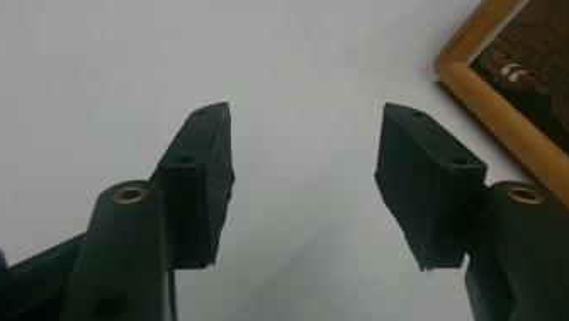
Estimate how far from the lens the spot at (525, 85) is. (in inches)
6.9 in
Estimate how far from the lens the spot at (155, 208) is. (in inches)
2.8 in
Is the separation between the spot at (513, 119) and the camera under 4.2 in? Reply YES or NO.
NO
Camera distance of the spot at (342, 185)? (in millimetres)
166 mm
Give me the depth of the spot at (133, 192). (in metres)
0.076 m
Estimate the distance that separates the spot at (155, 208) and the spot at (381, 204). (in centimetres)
11.3 cm
